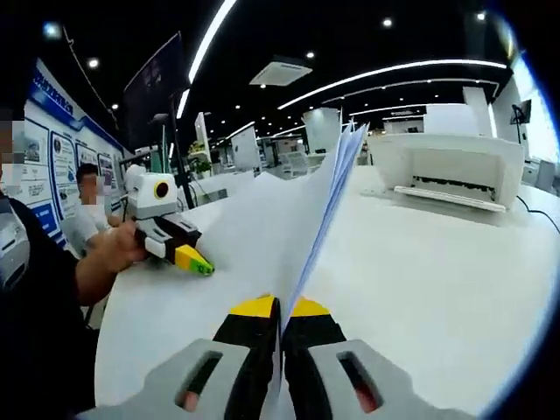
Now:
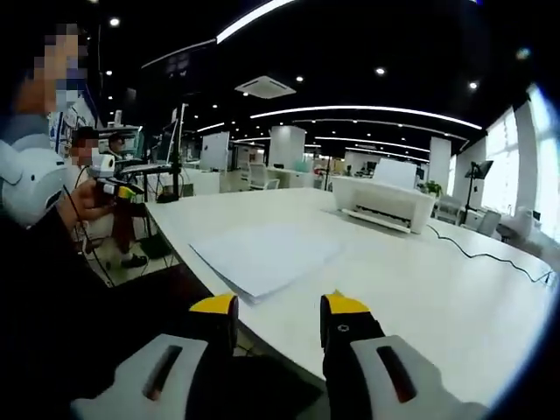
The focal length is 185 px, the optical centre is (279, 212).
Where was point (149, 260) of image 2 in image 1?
hidden
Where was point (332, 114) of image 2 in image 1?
[358, 85]
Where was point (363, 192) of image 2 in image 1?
[421, 152]
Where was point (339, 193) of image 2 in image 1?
[385, 164]
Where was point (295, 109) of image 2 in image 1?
[319, 89]
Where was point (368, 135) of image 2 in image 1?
[401, 99]
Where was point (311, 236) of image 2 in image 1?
[332, 262]
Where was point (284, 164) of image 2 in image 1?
[326, 148]
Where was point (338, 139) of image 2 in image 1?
[373, 111]
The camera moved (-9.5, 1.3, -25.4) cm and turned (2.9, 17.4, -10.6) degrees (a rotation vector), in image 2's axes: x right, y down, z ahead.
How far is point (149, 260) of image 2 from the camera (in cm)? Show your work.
In image 1: hidden, so can't triangulate
Depth by eye ≈ 140.7 cm
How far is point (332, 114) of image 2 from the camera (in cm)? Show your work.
In image 1: (358, 85)
Lens distortion: too large to triangulate
Depth by eye ≈ 485.1 cm
